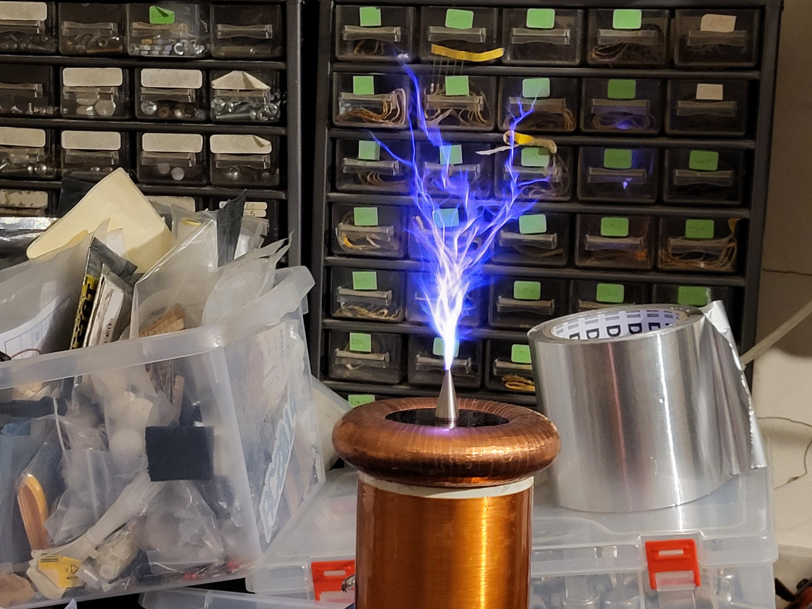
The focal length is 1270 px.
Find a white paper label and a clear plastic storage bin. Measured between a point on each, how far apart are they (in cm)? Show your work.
White paper label: at (238, 144), depth ≈ 80.8 cm
Clear plastic storage bin: at (715, 37), depth ≈ 76.3 cm
Difference in the image plane ≈ 29.9 cm
Depth difference = 80.8 − 76.3 = 4.5 cm
Total distance = √(difference in the image plane² + depth difference²) = √(29.9² + 4.5²) = 30.2 cm
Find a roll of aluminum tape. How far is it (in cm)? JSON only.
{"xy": [642, 406], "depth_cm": 64.0}
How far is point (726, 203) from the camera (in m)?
0.780
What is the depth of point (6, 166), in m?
0.825
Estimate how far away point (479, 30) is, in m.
0.780
